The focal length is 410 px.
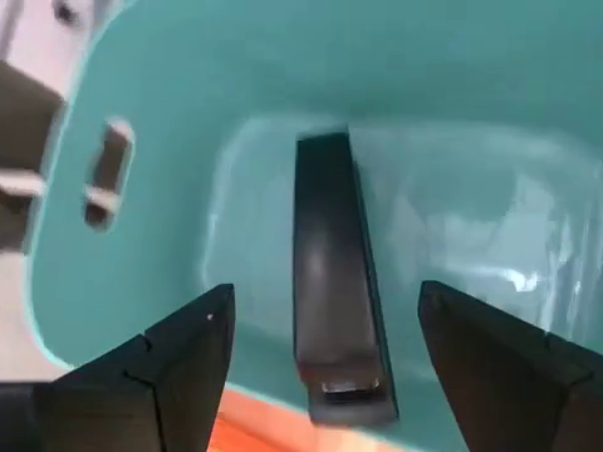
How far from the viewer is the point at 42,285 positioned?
0.597ft

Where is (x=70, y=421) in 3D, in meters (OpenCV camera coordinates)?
(-0.022, 0.019, 0.038)

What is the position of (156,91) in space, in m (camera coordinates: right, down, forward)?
(-0.083, -0.077, 0.229)

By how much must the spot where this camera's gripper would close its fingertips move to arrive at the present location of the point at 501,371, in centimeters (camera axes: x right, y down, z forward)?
(2.9, 0.6, -3.7)

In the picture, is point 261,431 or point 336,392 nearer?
point 336,392

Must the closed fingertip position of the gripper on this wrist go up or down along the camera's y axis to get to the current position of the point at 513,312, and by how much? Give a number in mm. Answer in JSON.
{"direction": "down", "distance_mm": 27}

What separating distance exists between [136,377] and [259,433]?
22.3 cm

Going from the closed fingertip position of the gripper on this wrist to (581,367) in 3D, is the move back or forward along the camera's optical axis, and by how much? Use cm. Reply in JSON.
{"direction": "back", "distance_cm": 4.7}

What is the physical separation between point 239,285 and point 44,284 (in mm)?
119

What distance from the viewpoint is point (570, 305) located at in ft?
0.707

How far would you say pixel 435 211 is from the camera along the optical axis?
243 millimetres

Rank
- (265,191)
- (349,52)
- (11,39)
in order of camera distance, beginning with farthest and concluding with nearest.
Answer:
(11,39), (265,191), (349,52)

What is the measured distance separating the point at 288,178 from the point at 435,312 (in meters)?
0.187

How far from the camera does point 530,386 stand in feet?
0.214

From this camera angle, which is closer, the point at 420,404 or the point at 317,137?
the point at 420,404

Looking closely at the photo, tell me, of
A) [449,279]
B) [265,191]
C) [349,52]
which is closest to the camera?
[349,52]

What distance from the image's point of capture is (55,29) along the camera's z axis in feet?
4.920

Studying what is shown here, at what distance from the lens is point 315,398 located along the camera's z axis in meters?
0.167

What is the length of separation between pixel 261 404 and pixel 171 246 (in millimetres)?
118

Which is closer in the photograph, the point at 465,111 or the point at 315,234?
the point at 315,234

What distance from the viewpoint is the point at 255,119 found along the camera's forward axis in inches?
11.17

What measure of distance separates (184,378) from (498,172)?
22.1 cm

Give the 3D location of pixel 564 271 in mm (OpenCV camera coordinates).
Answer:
(139, 24, 219)

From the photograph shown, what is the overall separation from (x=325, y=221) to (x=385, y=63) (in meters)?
0.093

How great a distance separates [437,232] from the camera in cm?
24.1

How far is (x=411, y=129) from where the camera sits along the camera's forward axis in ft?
0.826

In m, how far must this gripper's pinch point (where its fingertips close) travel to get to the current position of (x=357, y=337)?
0.055
